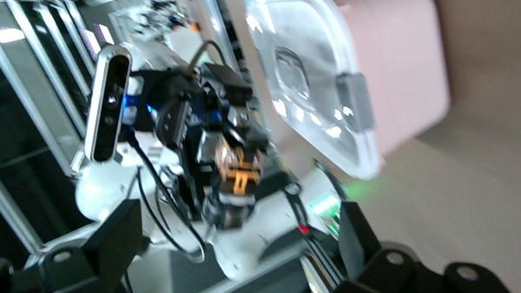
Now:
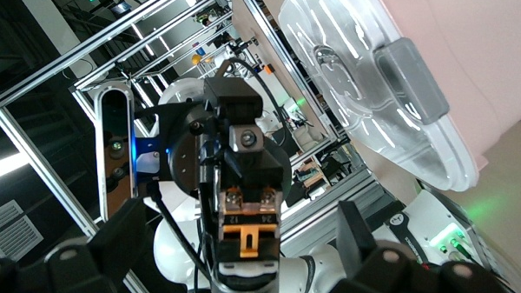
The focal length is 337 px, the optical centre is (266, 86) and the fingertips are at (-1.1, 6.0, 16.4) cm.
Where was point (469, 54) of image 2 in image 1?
[395, 91]
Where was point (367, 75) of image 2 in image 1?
[322, 84]
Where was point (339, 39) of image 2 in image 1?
[308, 52]
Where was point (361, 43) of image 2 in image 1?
[327, 63]
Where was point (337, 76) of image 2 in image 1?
[291, 74]
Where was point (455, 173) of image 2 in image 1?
[365, 166]
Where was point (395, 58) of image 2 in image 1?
[352, 86]
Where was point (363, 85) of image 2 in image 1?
[315, 90]
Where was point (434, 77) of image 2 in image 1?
[371, 103]
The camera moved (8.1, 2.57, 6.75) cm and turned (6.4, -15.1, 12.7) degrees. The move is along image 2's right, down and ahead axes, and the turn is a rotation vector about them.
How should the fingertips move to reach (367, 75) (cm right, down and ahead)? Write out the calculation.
In image 1: (322, 84)
Lens distortion: small
Corrected for the turn = (322, 84) rotated by (-6.4, 15.1, -12.7) degrees = (422, 99)
Parallax in x = 422 - 367 = 55 px
Pixels from centre = 422 - 266 = 156 px
Depth = (focal length * move right - pixels from centre * move ahead) / parallax = (337 * 8.1 - 156 * 6.75) / 55 = (2729.7 - 1053) / 55 = 1676.7 / 55 = 30.5 cm
Right of the camera = (x - centre x) * depth / focal length = (367 - 266) * 30.5 / 337 = 9.1 cm
Down from the camera = (y - centre y) * depth / focal length = (75 - 86) * 30.5 / 337 = -1.0 cm
Offset = (right, down, depth) - fingertips = (9.1, -1.0, 30.5) - (-1.1, 6.0, 16.4) = (10.2, -7.0, 14.1) cm
Between the fingers? no
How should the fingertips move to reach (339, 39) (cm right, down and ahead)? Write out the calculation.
In image 1: (308, 52)
Lens distortion: small
Corrected for the turn = (308, 52) rotated by (-6.4, 15.1, -12.7) degrees = (397, 69)
Parallax in x = 397 - 339 = 58 px
Pixels from centre = 397 - 266 = 131 px
Depth = (focal length * move right - pixels from centre * move ahead) / parallax = (337 * 8.1 - 131 * 6.75) / 58 = (2729.7 - 884.25) / 58 = 1845.45 / 58 = 31.8 cm
Right of the camera = (x - centre x) * depth / focal length = (339 - 266) * 31.8 / 337 = 6.9 cm
Down from the camera = (y - centre y) * depth / focal length = (39 - 86) * 31.8 / 337 = -4.4 cm
Offset = (right, down, depth) - fingertips = (6.9, -4.4, 31.8) - (-1.1, 6.0, 16.4) = (8.0, -10.4, 15.4) cm
Between the fingers? no
